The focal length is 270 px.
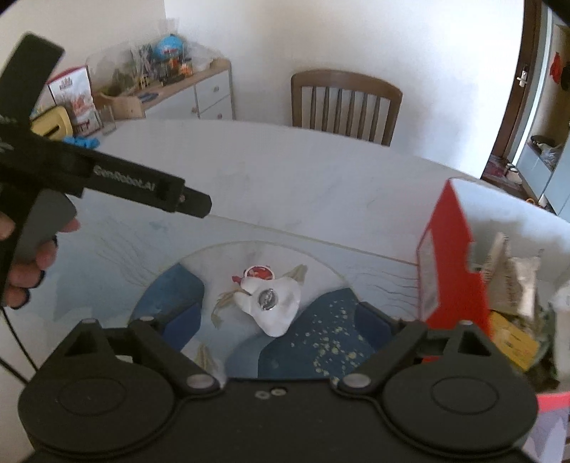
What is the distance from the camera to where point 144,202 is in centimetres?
14.1

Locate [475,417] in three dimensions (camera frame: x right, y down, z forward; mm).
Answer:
(42, 37, 35)

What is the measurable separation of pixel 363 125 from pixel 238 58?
65.7cm

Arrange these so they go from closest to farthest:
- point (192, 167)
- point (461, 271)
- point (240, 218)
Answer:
point (461, 271) → point (240, 218) → point (192, 167)

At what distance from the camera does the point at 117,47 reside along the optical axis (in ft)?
2.19

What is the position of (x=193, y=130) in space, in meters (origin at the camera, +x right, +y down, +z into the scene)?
(-0.197, -0.259, 0.544)

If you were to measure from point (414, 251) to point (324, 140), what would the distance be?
29.7 cm

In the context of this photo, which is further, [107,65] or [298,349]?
[107,65]

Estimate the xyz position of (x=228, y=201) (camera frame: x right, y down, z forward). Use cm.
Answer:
(-7.2, -6.1, 37.0)

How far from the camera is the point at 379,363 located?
0.210ft

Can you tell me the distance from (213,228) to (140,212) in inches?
5.06

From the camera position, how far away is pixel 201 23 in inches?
35.08

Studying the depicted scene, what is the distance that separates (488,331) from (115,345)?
0.18 meters

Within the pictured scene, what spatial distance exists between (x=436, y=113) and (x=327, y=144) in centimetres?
83.7

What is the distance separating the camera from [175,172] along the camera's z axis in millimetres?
426

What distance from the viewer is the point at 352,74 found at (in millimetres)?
878

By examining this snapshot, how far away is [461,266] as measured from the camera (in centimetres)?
17.5

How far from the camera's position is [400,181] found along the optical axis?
0.41 metres

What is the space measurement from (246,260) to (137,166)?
0.603 feet

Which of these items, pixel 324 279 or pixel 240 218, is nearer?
pixel 324 279

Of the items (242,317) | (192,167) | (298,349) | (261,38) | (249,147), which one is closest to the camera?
(298,349)

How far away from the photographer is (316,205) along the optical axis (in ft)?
1.19

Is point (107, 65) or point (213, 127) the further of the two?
point (107, 65)
